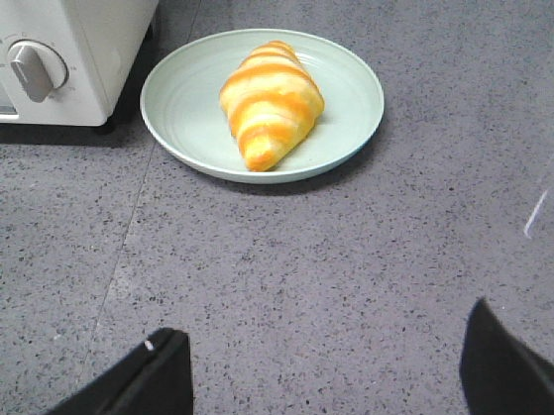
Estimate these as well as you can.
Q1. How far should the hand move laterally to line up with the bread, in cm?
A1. left: 3.7 centimetres

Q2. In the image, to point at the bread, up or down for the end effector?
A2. up

